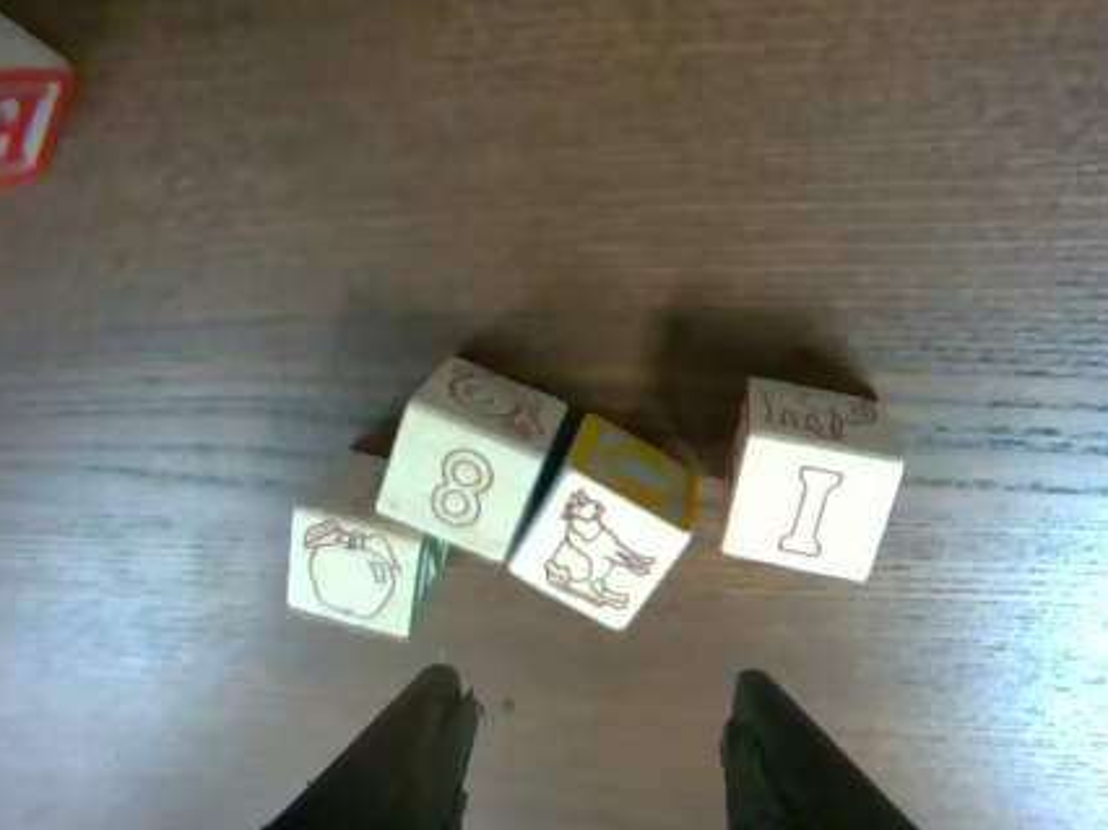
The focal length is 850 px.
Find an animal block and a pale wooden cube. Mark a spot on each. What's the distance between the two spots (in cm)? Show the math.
Animal block: at (479, 420), depth ≈ 17.6 cm
Pale wooden cube: at (607, 537), depth ≈ 17.8 cm
Difference across the image ≈ 3.6 cm
Depth difference = 17.8 − 17.6 = 0.2 cm
Distance = √(difference across the image² + depth difference²) = √(3.6² + 0.2²) = 3.6 cm
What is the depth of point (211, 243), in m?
0.201
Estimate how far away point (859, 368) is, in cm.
18.8
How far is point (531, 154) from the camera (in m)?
0.182
